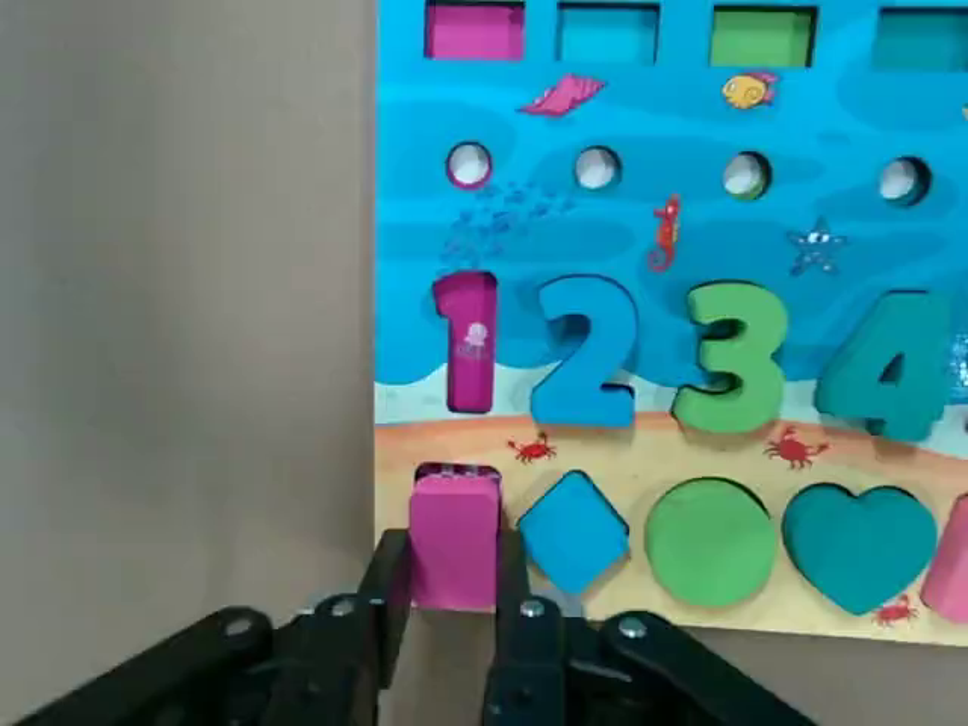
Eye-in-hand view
will need to grip the teal heart, how wide is it
(Unit: millimetres)
37 mm
Please work out how wide the green circle seen at 711,537 is. (Unit: millimetres)
35 mm
Guess how far the early education toy board is from the lens. (Unit: millimetres)
151 mm
Need depth of the green circle seen at 711,537 from the camera. (Unit: millimetres)
160 mm
How far off is the teal heart from whoever took this picture? (Unit: millimetres)
157 mm
